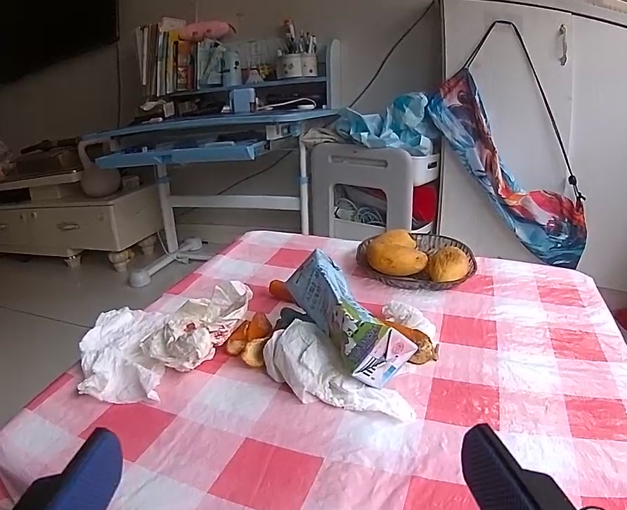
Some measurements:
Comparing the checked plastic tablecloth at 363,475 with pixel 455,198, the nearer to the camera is the checked plastic tablecloth at 363,475.
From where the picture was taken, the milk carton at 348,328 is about 301 mm away.
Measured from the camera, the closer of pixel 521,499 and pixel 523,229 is pixel 521,499.
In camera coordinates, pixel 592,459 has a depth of 225 mm.
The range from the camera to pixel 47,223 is 1678 mm.
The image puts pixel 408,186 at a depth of 1248 mm.
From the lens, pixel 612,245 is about 1177 mm away.
